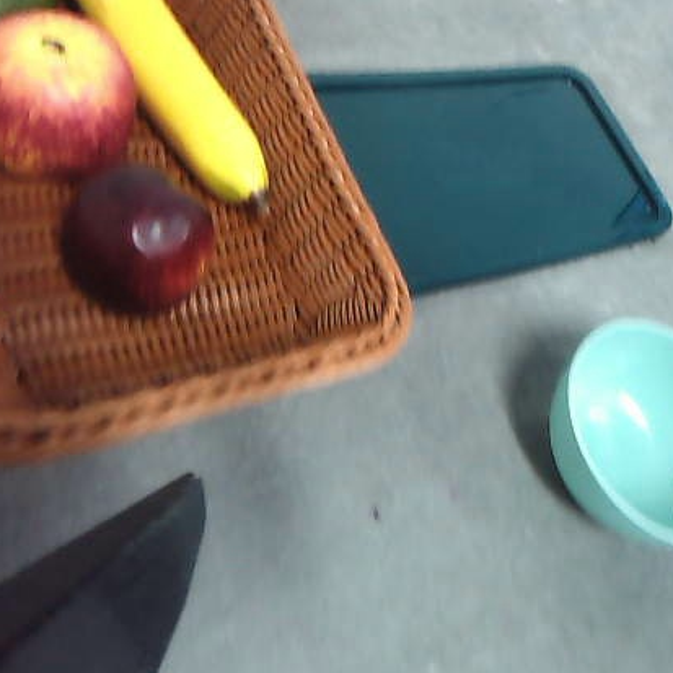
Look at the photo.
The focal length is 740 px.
how much up/down does the arm need to go, in the gripper frame, to face the yellow banana straight on
No need to be exact. Write numbers in words. Sixty-three millimetres up
how much up/down does the arm need to go, in the gripper frame, to face the red apple-like fruit straight on
No need to be exact. Write numbers in words. Forty-nine millimetres up
Determine how far the end effector tips are from the dark maroon plum. No need to be exact. Write numbers in words. Two hundred twenty-seven millimetres
Determine which is closer to the fingertips between the dark flat tray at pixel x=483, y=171 and the wicker basket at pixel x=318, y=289. The wicker basket
In the approach direction, what's the distance between the fingertips and the yellow banana? No need to be exact. Write numbers in words. Two hundred eighty-three millimetres
How far forward, along the gripper's axis, is the red apple-like fruit from the tips of the jaws? No need to be exact. Write numbers in words. Two hundred eighteen millimetres
Compute the lateral displacement of the red apple-like fruit from the center of the fingertips. No need to be exact. Write numbers in words. One hundred sixty-five millimetres left
Does reaching the yellow banana mean moving the hand left or right? Left
